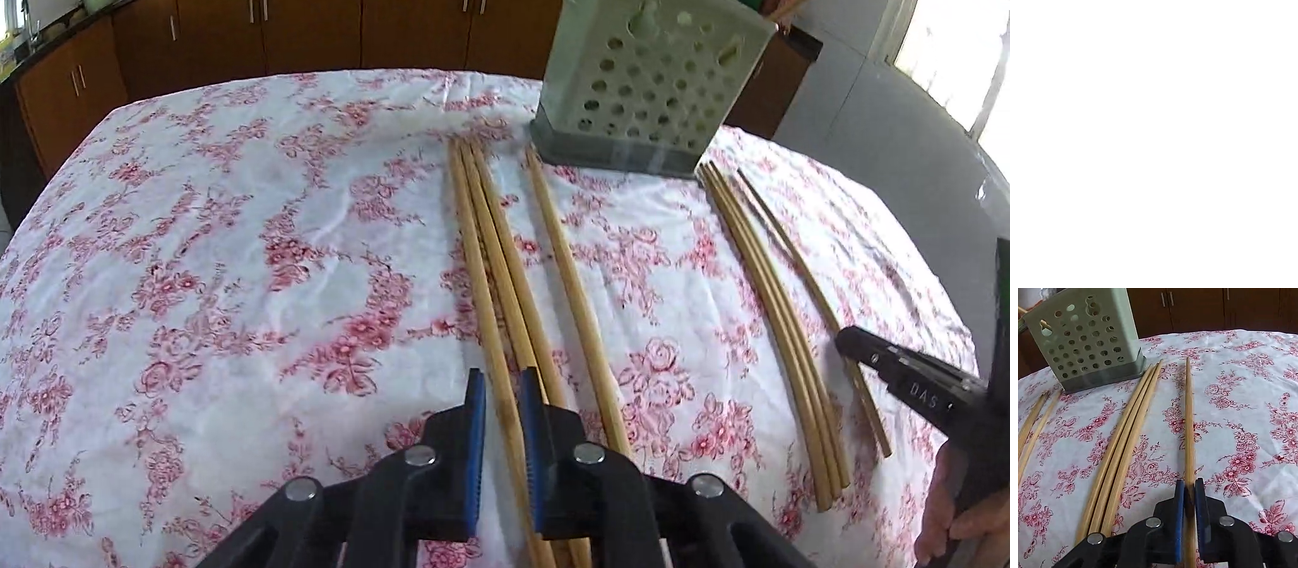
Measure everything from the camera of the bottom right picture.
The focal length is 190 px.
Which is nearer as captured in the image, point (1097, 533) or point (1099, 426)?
point (1097, 533)

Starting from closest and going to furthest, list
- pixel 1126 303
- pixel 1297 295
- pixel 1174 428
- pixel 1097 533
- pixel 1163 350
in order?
1. pixel 1097 533
2. pixel 1174 428
3. pixel 1126 303
4. pixel 1163 350
5. pixel 1297 295

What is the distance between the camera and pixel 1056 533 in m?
0.12

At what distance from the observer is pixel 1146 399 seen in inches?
7.54

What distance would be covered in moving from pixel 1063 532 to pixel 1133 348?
0.20 meters

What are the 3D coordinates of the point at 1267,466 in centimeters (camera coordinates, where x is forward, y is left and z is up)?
(11.6, -7.7, -2.7)

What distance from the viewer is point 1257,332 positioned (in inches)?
10.66

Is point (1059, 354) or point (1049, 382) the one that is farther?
point (1049, 382)

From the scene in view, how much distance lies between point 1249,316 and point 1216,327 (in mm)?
249

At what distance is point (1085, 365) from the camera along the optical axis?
0.720ft

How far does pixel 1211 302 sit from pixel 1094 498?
1.29 metres

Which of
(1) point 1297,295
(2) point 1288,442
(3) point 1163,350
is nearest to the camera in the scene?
(2) point 1288,442

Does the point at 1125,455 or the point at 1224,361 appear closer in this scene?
the point at 1125,455

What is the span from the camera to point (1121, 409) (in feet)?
0.65

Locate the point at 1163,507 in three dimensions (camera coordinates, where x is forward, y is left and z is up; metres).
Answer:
(0.092, -0.002, -0.040)

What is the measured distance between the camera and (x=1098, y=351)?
0.21 m

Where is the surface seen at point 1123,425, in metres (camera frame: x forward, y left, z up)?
(0.174, 0.032, 0.002)

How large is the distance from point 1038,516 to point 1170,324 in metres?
1.32

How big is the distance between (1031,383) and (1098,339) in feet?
0.86

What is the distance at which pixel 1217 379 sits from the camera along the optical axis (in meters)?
0.20

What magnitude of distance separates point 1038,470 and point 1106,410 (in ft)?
0.33

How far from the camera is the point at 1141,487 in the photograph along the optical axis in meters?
0.13

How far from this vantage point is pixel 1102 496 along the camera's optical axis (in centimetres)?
12.9
